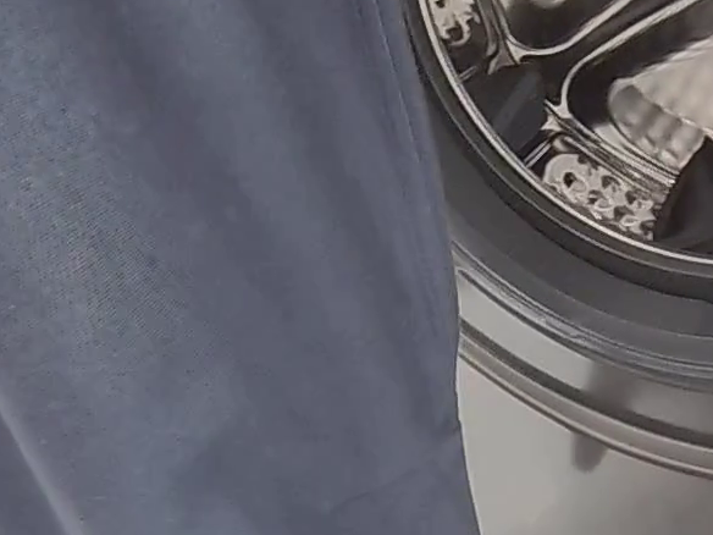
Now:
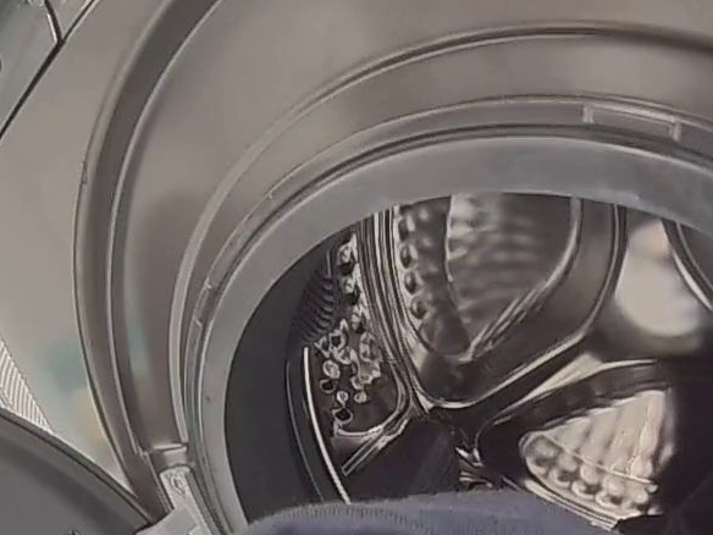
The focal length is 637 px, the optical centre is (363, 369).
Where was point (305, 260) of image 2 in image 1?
out of view
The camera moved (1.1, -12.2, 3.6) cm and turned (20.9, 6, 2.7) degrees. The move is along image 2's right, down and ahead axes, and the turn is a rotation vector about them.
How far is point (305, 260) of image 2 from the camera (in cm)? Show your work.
Same point in image 1: out of view, so can't triangulate
Depth ≈ 22.0 cm
